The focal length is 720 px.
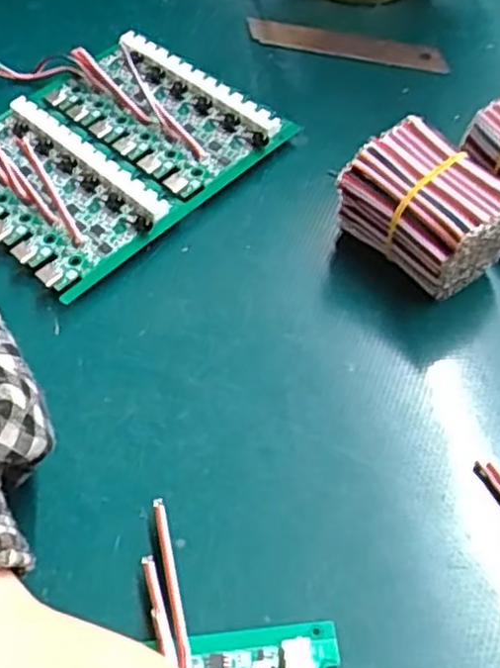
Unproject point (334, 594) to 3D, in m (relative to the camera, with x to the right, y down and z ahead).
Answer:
(0.024, 0.074, 0.205)

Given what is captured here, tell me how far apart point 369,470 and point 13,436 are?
10.8 cm

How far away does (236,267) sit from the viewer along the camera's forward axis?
10.74 inches

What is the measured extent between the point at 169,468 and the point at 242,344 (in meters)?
0.052

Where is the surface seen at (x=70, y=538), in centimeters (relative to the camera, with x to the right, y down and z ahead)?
(-5.5, 6.3, 21.7)

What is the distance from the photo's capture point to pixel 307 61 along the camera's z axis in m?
0.341

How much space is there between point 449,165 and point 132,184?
119 millimetres

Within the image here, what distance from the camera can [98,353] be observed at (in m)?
0.255

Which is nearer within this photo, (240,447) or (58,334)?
(240,447)

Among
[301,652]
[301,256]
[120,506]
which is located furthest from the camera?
[301,256]

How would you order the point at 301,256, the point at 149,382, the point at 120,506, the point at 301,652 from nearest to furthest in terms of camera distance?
the point at 301,652, the point at 120,506, the point at 149,382, the point at 301,256

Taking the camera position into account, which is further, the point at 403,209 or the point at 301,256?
the point at 301,256

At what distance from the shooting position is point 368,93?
32.9 cm

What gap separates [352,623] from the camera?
0.200m

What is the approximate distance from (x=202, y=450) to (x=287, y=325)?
2.21 inches

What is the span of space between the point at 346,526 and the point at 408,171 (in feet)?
0.378

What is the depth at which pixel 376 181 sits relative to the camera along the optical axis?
24.0 cm

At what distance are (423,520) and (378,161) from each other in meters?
0.115

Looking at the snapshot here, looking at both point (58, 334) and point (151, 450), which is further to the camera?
point (58, 334)

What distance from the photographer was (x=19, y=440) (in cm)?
18.3

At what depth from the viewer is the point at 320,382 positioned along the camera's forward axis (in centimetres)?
24.5

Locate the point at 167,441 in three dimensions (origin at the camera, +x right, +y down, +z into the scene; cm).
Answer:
(-2.7, 3.5, 23.5)

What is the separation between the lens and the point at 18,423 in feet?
0.604
